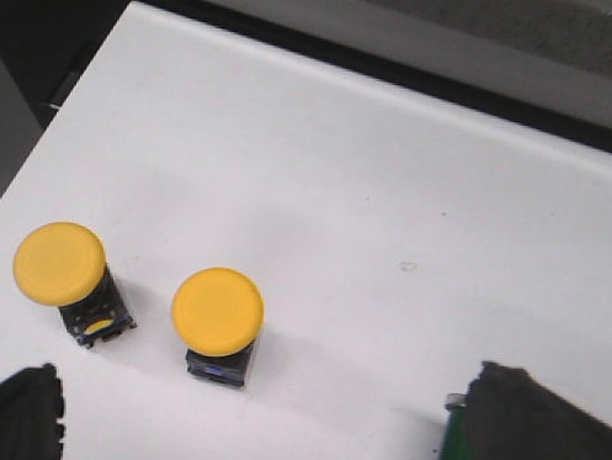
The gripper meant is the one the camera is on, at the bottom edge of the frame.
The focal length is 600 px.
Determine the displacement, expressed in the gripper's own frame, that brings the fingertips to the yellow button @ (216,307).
0.019 meters to the left, 0.028 meters down, 0.126 meters forward
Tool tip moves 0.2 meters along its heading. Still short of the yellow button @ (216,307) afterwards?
No
